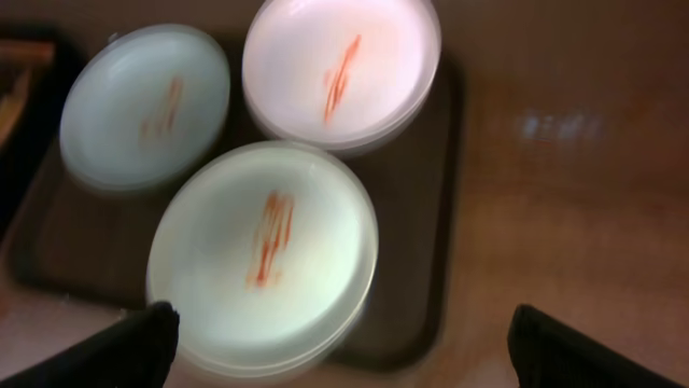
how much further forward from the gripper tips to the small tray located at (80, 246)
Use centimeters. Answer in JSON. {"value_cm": 21.4}
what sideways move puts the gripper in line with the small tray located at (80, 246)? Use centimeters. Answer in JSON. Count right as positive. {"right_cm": -25.9}
